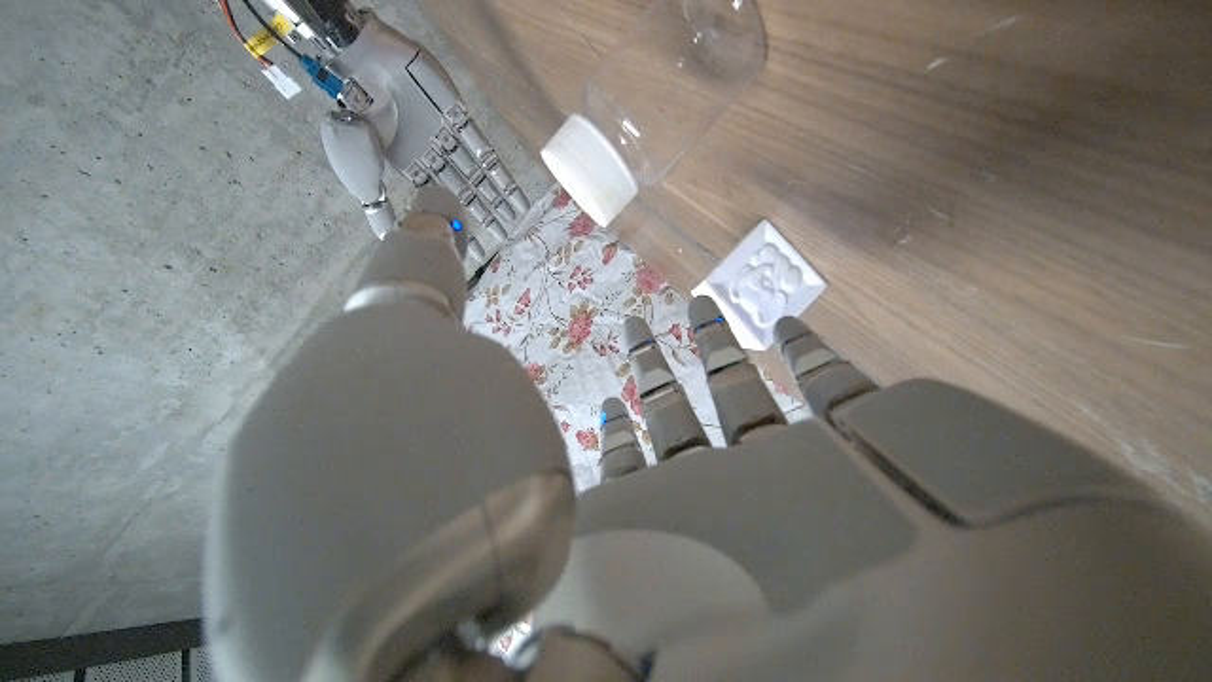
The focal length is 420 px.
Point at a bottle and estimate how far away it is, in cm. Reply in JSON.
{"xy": [684, 63], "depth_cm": 14.9}
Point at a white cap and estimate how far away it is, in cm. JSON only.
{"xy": [588, 163], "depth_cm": 15.3}
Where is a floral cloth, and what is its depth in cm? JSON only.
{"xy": [565, 283], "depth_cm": 84.1}
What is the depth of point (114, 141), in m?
0.60
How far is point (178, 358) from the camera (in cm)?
80.4
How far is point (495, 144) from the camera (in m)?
0.89
